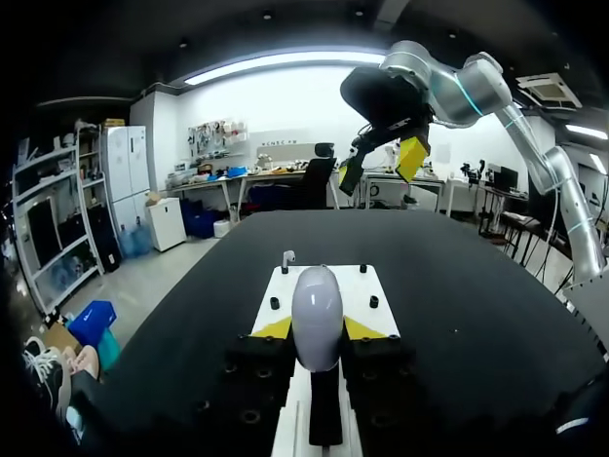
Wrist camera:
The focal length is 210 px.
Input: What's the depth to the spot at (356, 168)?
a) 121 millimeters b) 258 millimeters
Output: b
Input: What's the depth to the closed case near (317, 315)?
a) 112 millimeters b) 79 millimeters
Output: b
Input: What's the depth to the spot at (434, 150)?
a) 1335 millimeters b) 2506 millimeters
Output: b
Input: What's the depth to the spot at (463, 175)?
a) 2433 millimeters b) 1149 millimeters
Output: a
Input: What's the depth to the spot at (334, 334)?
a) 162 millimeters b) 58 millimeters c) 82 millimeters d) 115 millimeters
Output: c
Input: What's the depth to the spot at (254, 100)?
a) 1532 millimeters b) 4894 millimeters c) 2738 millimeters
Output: c
